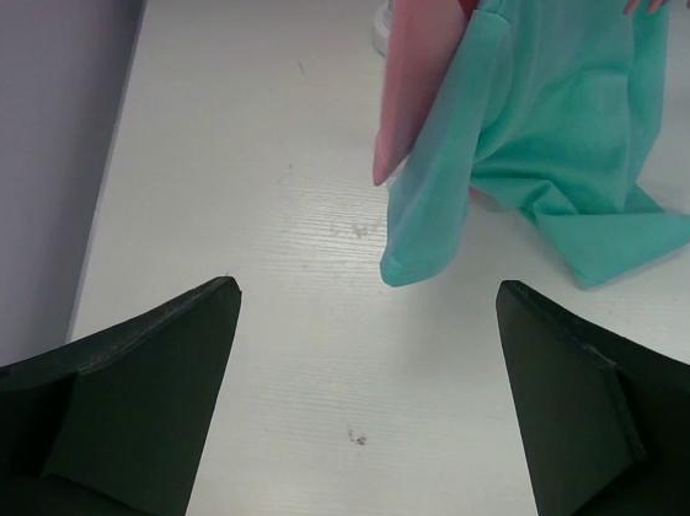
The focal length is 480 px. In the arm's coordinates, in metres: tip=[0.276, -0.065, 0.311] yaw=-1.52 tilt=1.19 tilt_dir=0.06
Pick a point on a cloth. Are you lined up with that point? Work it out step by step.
Cloth: pixel (427, 22)
Going straight down, the gripper lands at: (389, 351)
Offset right in the image: about 0.022 m
Offset up in the image: about 0.100 m
Image right, in the arm's axes = (cos(yaw), sin(yaw)) = (cos(-1.52), sin(-1.52)) = (0.051, -0.999)
Image up, in the arm's axes = (-sin(yaw), cos(yaw)) = (0.999, 0.051)
Move = offset right * image right + offset up * image up = 0.022 * (0.051, -0.999) + 0.100 * (0.999, 0.051) = (0.101, -0.017) m
Target = tip + move = (0.276, -0.065) + (0.101, -0.017) = (0.377, -0.082) m
Distance to move = sqrt(0.101^2 + (-0.017)^2) = 0.102 m
Lined up (within 0.02 m)? 0.102 >= 0.02, so no
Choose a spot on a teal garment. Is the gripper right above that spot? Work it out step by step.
Teal garment: pixel (544, 118)
Going straight down, the gripper lands at: (389, 351)
Offset right in the image: about 0.145 m
Offset up in the image: about 0.207 m
Image right, in the arm's axes = (cos(yaw), sin(yaw)) = (cos(-1.52), sin(-1.52)) = (0.051, -0.999)
Image up, in the arm's axes = (-sin(yaw), cos(yaw)) = (0.999, 0.051)
Move = offset right * image right + offset up * image up = 0.145 * (0.051, -0.999) + 0.207 * (0.999, 0.051) = (0.214, -0.134) m
Target = tip + move = (0.276, -0.065) + (0.214, -0.134) = (0.490, -0.199) m
Distance to move = sqrt(0.214^2 + (-0.134)^2) = 0.252 m
Lined up (within 0.02 m)? 0.252 >= 0.02, so no
